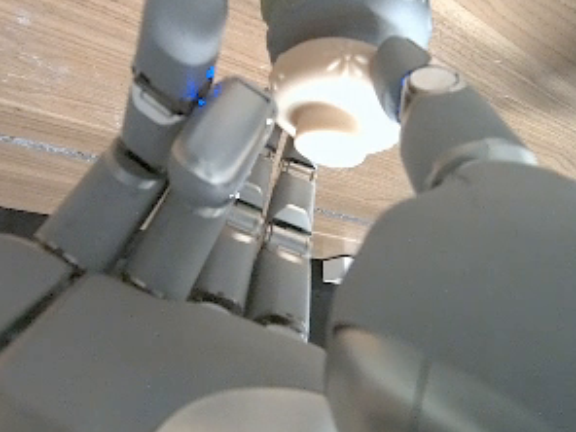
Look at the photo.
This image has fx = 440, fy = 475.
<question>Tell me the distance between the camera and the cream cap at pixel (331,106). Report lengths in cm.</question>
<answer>12.9 centimeters.</answer>
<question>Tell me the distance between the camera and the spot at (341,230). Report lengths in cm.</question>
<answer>74.5 centimeters.</answer>
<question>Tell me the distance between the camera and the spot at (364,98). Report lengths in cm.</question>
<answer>12.6 centimeters.</answer>
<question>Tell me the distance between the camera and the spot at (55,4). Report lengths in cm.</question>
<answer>25.0 centimeters.</answer>
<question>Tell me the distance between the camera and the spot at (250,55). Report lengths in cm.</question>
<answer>30.2 centimeters.</answer>
